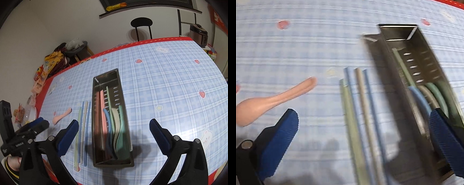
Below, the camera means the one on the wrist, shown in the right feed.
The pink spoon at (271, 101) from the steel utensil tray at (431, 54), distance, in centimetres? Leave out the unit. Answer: 28.6
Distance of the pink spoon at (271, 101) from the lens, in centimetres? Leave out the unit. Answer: 22.2
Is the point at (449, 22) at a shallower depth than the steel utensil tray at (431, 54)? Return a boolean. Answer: False
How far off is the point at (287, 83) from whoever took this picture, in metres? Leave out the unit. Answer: 0.248
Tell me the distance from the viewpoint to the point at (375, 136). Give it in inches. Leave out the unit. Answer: 9.3
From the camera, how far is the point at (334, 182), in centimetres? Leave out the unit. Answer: 20.1
